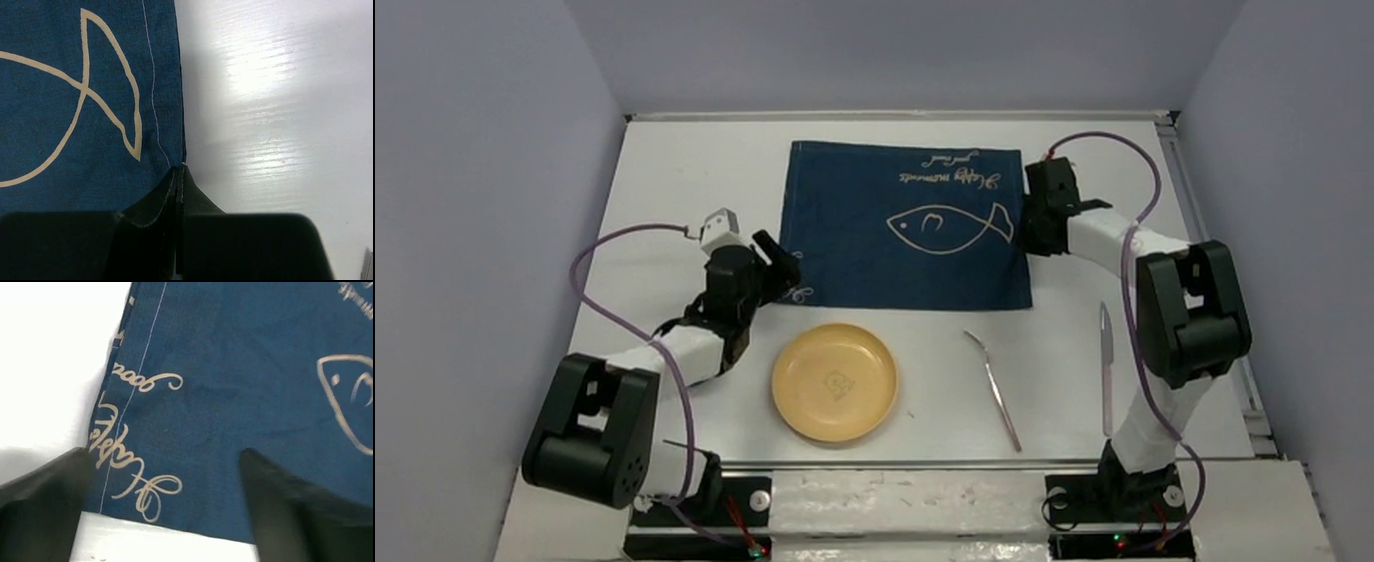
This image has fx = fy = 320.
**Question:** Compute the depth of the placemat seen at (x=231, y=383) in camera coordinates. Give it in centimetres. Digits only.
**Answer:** 25.2

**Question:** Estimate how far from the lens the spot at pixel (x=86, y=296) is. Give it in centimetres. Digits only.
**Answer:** 19.8

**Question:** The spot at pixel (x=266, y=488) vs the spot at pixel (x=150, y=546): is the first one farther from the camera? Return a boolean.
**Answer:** false

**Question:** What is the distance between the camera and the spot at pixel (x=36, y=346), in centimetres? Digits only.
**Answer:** 17.9

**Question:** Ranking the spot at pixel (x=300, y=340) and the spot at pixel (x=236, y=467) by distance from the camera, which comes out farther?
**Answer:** spot at pixel (x=300, y=340)

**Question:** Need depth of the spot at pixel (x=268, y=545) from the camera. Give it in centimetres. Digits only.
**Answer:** 11.1

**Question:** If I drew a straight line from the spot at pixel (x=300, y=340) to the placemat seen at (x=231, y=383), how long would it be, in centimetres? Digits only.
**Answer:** 10.2

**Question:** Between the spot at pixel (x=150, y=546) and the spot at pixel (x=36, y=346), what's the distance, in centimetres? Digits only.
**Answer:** 14.1

